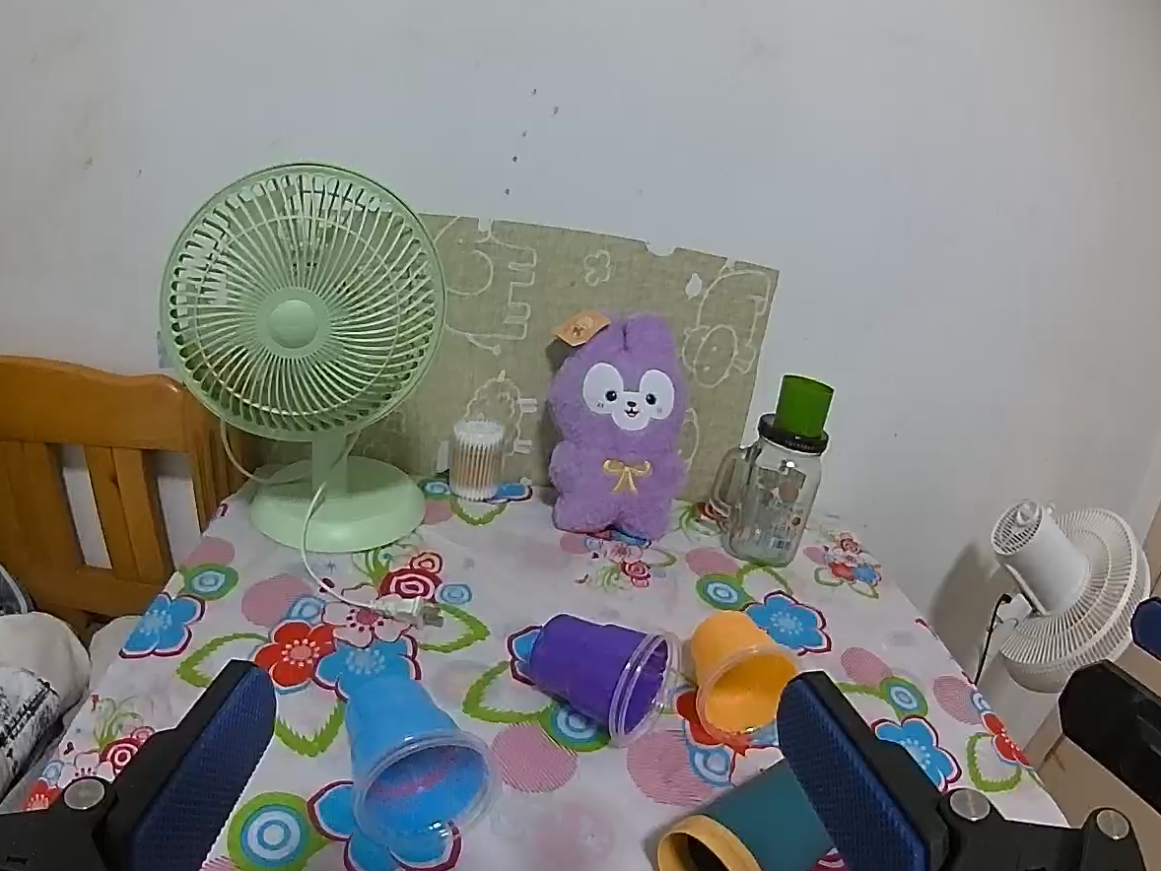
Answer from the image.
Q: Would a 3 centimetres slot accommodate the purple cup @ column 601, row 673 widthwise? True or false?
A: false
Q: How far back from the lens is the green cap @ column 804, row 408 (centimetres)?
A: 52.2 centimetres
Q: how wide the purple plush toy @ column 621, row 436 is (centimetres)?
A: 12.7 centimetres
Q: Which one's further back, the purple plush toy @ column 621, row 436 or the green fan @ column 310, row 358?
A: the purple plush toy
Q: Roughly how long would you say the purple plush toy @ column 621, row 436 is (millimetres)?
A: 222 millimetres
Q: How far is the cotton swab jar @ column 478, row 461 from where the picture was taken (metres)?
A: 0.627 metres
